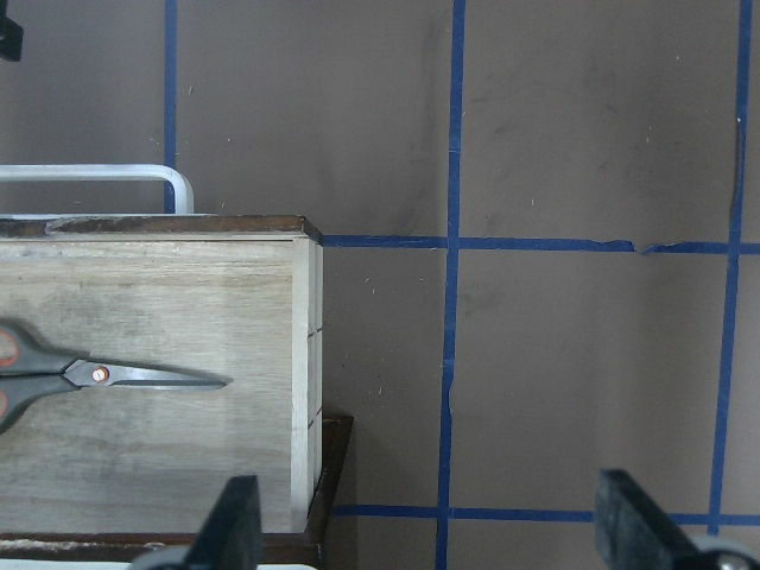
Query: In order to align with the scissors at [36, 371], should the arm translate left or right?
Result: Confirmed: left.
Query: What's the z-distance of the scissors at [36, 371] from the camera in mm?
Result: The depth is 354 millimeters.
